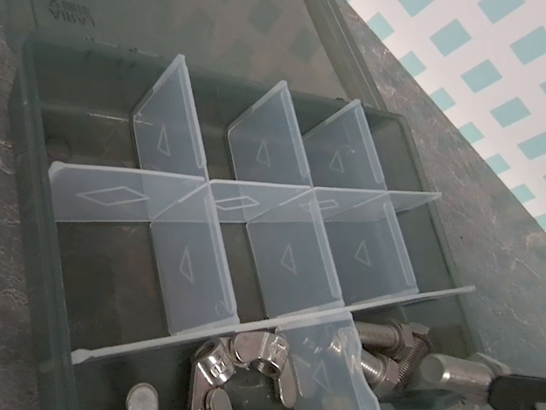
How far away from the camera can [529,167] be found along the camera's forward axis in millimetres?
669

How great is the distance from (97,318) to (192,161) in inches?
3.33

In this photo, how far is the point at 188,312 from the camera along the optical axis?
20.8 centimetres

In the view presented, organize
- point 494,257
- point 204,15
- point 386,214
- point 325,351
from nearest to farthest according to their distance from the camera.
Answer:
point 325,351 < point 386,214 < point 204,15 < point 494,257

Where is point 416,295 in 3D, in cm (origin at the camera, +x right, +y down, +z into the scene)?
(8.0, 5.2, 28.7)

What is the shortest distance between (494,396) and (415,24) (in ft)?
1.39

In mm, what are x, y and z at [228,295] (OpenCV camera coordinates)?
(-20, 36, 187)

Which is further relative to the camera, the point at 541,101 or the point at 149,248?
the point at 541,101

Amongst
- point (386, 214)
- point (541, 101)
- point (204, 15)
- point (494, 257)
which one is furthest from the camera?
point (541, 101)

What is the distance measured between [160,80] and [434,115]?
0.41m

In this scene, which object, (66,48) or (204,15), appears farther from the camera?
(204,15)

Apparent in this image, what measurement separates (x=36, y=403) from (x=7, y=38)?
17.7cm

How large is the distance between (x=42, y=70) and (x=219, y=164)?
129 mm

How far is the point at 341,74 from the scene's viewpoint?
16.85 inches

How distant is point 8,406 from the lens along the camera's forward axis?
0.16 meters

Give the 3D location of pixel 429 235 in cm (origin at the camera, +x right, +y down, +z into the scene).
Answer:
(11.0, 2.3, 36.8)

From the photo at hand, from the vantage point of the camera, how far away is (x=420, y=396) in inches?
12.33

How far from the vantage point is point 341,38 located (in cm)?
43.8

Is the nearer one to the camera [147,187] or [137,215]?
[147,187]

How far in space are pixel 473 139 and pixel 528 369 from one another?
0.900ft

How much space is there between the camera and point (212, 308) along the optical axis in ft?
0.64

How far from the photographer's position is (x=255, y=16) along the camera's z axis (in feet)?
1.26

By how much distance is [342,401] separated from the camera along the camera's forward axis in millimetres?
239
